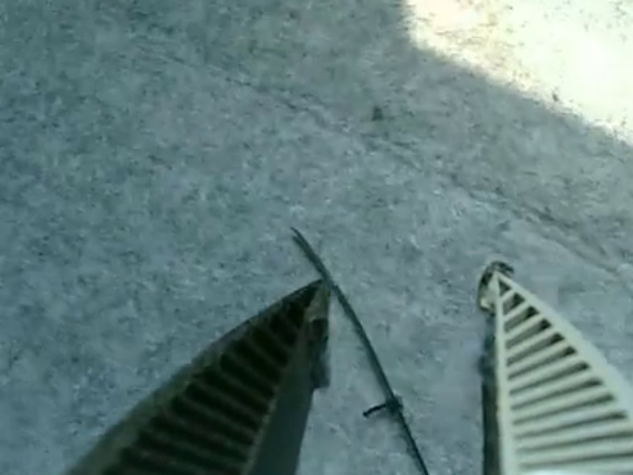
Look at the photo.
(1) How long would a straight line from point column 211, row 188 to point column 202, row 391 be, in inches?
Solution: 7.5 inches
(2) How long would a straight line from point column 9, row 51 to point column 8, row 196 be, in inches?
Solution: 3.0 inches
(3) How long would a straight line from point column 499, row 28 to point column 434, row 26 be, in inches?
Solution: 1.0 inches
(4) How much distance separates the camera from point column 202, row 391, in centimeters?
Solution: 10.4 centimeters
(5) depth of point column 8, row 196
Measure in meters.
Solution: 0.313 meters
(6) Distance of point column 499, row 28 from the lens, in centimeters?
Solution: 27.3 centimeters
